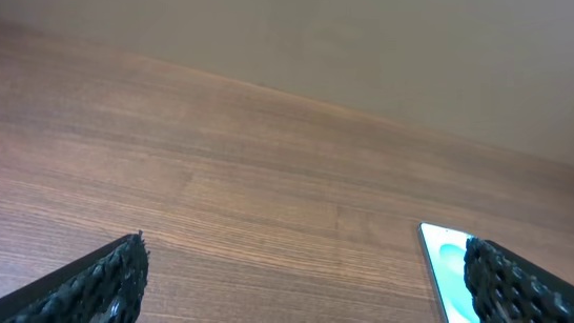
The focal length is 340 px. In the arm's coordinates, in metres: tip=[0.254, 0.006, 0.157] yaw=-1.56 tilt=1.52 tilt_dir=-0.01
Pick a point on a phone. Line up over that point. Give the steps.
Phone: at (444, 240)
Where the gripper would land: below the image
Offset right in the image ~ 0.200 m
Offset up in the image ~ 0.207 m
Image right, in the arm's axes = (cos(yaw), sin(yaw)) = (cos(-1.56), sin(-1.56)) = (0.011, -1.000)
Image up, in the arm's axes = (-sin(yaw), cos(yaw)) = (1.000, 0.011)
Move = offset right * image right + offset up * image up = 0.200 * (0.011, -1.000) + 0.207 * (1.000, 0.011) = (0.209, -0.198) m
Target = tip + move = (0.254, 0.006) + (0.209, -0.198) = (0.463, -0.192) m
Length of the move = sqrt(0.209**2 + (-0.198)**2) = 0.288 m
Already lined up (within 0.02 m)? 0.288 >= 0.02, so no
